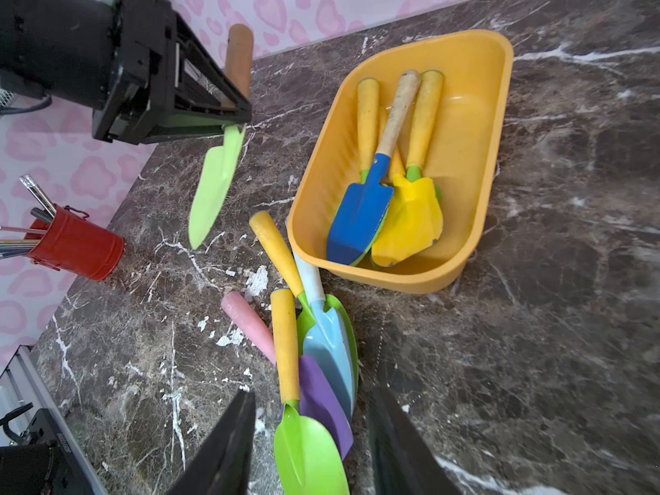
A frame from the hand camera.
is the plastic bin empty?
no, there are some small trowels in it.
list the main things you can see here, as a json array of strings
["small garden trowels", "yellow-orange plastic bin", "red bucket with thin sticks in it", "black robot gripper", "dark marble-patterned surface", "pink patterned wall"]
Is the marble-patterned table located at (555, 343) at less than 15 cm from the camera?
No.
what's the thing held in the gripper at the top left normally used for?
digging and scooping soil
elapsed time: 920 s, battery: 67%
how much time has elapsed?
920 s have elapsed.
